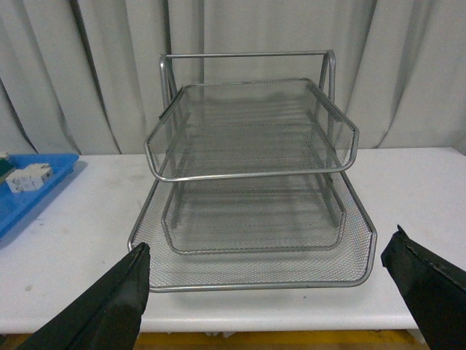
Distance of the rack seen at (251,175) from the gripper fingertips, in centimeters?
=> I'd put it at 23.7 cm.
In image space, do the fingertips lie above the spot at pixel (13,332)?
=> Yes.
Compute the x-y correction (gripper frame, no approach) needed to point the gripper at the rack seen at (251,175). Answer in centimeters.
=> It's 1.2 cm to the right and 9.5 cm down.
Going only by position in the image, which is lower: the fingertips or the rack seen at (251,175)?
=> The fingertips are lower in the image.
